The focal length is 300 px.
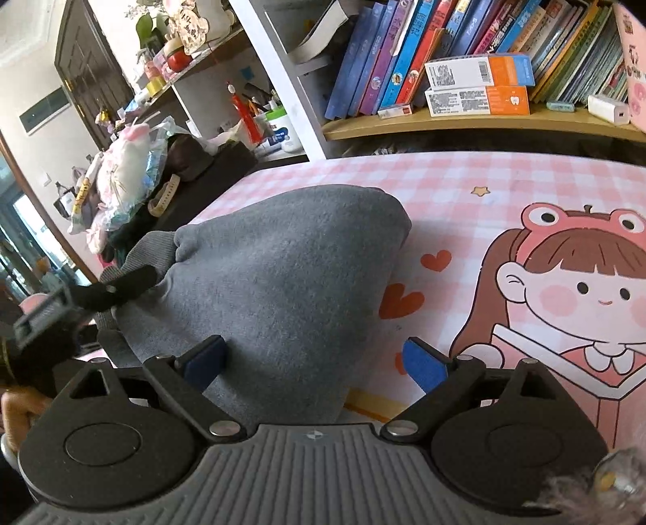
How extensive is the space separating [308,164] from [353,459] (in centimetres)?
49.5

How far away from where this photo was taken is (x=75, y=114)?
1590 millimetres

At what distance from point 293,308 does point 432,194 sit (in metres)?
0.22

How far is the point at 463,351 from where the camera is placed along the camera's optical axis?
0.506 ft

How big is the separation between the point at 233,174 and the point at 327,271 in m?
0.53

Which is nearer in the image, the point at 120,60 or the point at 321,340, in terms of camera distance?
the point at 321,340

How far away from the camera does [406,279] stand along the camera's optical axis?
216mm

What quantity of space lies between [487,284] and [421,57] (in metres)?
0.36

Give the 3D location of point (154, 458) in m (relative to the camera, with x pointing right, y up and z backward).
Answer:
(-0.030, -0.035, -0.043)

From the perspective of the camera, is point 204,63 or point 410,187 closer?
point 410,187

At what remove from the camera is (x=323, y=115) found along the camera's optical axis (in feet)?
1.66

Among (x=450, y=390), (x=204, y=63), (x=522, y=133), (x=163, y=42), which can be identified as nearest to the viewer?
(x=450, y=390)

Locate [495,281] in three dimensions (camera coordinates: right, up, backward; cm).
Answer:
(12.4, -0.8, -17.9)

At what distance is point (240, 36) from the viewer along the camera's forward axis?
0.47 meters

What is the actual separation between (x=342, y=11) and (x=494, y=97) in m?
0.24

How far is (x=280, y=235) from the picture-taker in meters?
0.17

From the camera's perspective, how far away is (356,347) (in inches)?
5.26

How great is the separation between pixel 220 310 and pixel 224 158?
1.742 ft

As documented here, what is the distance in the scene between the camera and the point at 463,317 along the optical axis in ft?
0.56

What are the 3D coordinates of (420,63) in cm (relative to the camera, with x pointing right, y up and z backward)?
(15.7, 30.2, -34.7)

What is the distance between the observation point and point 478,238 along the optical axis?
214mm

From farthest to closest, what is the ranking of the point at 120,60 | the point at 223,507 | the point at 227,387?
1. the point at 120,60
2. the point at 227,387
3. the point at 223,507
